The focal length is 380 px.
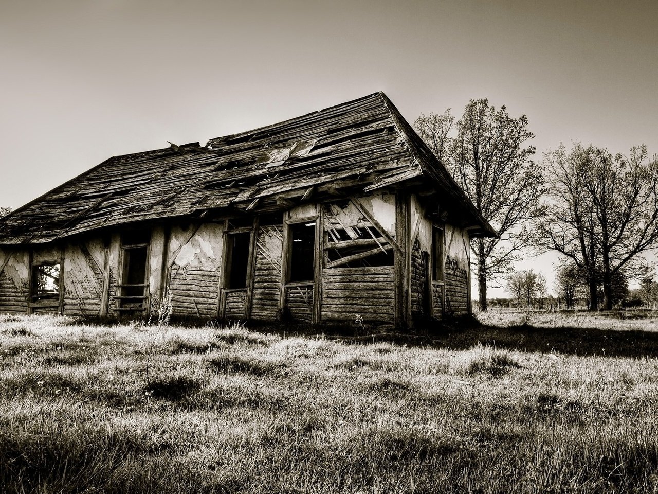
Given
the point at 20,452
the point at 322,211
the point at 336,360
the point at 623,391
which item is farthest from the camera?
the point at 322,211

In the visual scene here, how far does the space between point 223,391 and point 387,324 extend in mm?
5249

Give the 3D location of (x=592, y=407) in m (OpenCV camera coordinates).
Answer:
(2.33, 1.41, 3.37)

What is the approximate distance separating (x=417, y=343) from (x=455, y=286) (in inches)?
214

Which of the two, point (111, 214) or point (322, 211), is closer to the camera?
point (322, 211)

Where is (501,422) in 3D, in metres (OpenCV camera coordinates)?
(1.33, 1.35, 2.95)

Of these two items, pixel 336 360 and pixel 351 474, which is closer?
pixel 351 474

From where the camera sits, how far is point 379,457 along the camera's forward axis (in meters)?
2.23

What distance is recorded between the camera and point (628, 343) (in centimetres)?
739

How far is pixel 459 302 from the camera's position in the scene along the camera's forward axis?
1198 cm

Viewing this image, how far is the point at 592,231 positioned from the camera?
21766 mm

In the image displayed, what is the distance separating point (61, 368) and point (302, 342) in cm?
328

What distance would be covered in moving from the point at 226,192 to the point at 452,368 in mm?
8310

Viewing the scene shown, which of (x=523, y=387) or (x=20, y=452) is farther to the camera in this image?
(x=523, y=387)

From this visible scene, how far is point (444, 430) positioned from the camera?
8.79 feet

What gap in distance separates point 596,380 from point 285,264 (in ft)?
23.1

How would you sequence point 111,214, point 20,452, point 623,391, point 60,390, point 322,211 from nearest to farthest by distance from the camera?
point 20,452
point 60,390
point 623,391
point 322,211
point 111,214

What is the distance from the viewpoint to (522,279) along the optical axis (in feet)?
138

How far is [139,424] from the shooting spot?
256 cm

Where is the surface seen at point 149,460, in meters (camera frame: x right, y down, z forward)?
(-0.96, 1.14, 2.04)

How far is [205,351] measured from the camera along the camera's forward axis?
5.21 m

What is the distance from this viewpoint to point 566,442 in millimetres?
2461

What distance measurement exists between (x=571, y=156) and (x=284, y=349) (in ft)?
77.5
